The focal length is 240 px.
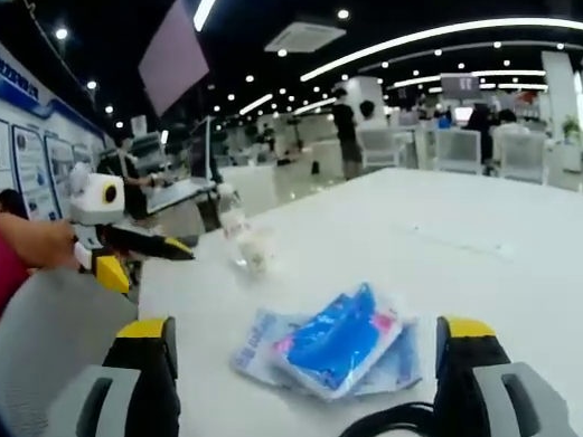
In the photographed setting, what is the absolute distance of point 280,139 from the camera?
567.8cm

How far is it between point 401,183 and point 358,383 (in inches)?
32.10

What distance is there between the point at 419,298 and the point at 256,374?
0.239 meters

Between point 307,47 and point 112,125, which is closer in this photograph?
point 307,47

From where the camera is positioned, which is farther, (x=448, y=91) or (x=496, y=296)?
(x=448, y=91)

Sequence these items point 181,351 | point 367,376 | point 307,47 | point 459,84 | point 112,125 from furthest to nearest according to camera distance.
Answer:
point 112,125 → point 307,47 → point 459,84 → point 181,351 → point 367,376

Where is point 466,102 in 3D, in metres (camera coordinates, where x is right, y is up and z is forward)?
(2.296, 1.556, 2.237)

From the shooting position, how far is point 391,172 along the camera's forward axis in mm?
1071

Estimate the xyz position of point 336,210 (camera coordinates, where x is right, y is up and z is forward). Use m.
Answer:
(0.136, 0.024, 0.713)

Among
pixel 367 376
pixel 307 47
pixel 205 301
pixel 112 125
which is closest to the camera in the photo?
pixel 367 376

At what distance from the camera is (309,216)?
72.0cm

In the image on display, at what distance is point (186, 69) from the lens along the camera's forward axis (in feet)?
2.170

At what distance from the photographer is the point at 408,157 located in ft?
10.615

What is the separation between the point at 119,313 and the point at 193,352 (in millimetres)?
218

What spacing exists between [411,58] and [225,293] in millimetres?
6332

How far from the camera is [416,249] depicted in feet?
1.346

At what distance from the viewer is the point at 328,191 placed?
0.943 metres

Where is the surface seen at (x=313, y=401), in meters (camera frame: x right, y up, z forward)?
(0.020, -0.186, 0.187)

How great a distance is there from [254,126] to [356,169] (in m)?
3.011

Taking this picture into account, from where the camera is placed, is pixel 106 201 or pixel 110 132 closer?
pixel 106 201

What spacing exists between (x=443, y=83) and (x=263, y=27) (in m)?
2.705

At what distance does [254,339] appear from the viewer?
274mm

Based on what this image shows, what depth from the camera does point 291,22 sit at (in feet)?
7.490
